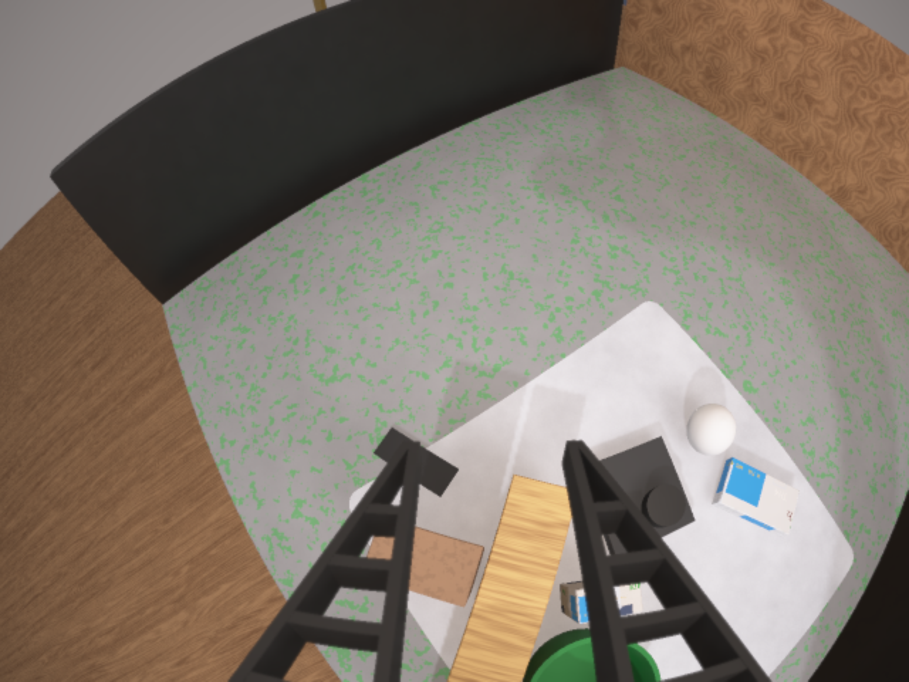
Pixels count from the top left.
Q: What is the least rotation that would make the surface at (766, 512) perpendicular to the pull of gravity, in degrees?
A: approximately 0 degrees
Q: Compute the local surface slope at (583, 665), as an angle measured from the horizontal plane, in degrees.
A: approximately 0 degrees
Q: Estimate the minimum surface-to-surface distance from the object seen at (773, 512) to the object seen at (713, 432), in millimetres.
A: approximately 12 millimetres
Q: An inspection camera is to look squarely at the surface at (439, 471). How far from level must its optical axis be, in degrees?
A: approximately 90 degrees
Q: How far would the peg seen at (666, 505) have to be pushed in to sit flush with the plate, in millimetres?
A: approximately 13 millimetres
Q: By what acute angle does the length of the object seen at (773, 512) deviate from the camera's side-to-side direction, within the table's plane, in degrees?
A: approximately 31 degrees
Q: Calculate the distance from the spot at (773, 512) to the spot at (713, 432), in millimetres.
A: approximately 99 millimetres
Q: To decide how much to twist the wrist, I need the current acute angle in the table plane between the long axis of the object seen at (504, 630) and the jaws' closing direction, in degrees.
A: approximately 74 degrees
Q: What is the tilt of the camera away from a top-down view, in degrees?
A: approximately 30 degrees
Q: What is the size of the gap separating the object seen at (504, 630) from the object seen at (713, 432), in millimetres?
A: approximately 114 millimetres
